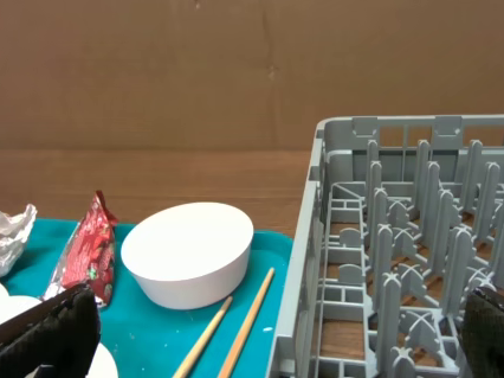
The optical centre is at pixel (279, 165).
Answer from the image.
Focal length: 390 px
[request] What is the position of the red wrapper in mm, measured from the camera along the axes x forward, y left, z up?
[reply] (348, 175, -87)
